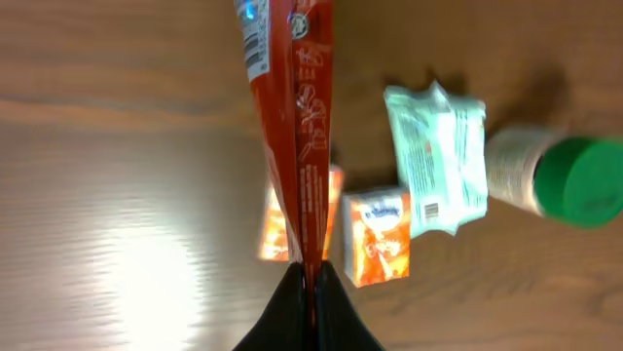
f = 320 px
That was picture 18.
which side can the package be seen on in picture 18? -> right
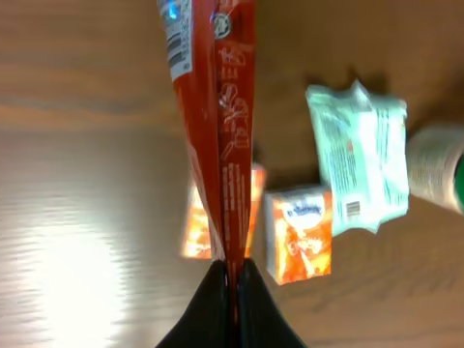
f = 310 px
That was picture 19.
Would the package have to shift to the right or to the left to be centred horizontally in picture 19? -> left
